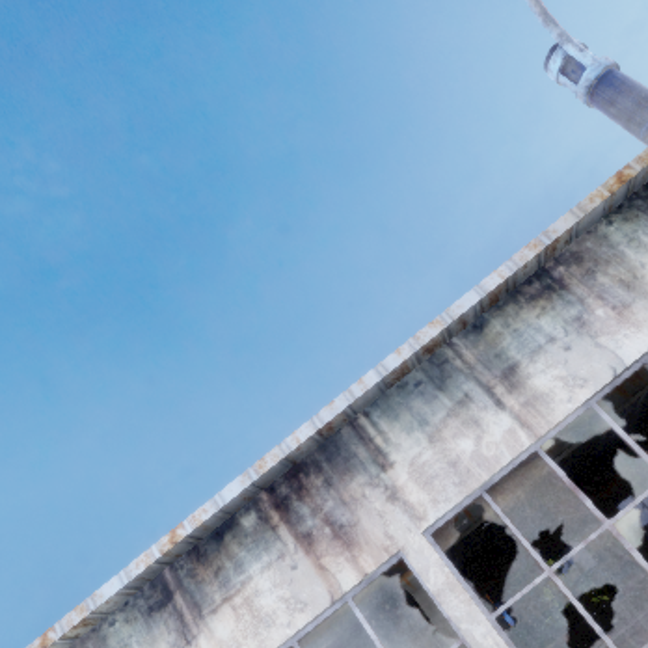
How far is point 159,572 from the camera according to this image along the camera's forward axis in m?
8.22

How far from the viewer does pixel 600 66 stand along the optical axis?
3.95 m

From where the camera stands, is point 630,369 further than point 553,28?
Yes

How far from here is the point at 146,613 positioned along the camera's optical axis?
804cm

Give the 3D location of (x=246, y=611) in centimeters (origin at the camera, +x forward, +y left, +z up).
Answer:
(757, 103, -389)

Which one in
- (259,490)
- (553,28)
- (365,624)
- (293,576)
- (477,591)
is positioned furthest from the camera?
(477,591)

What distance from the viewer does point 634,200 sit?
27.7ft

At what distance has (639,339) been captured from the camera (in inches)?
295

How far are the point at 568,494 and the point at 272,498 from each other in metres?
19.3

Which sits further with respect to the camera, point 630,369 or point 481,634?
point 630,369

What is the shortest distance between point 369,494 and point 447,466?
112cm

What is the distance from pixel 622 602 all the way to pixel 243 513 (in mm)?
19618

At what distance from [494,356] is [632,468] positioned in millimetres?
15910

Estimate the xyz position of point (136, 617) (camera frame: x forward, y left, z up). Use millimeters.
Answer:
(8057, 2625, -4165)

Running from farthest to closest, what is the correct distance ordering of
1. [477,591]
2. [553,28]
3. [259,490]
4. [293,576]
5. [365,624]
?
[477,591], [259,490], [293,576], [365,624], [553,28]

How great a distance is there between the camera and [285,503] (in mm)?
8092

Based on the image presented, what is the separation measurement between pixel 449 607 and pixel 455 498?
136 cm

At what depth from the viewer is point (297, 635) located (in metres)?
7.35

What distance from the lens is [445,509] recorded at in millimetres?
7318

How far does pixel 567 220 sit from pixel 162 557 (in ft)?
23.5

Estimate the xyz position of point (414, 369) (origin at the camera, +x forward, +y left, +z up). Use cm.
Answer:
(838, -130, -71)

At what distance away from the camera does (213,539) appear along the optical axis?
8.22 m

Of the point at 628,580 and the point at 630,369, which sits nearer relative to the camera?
the point at 630,369
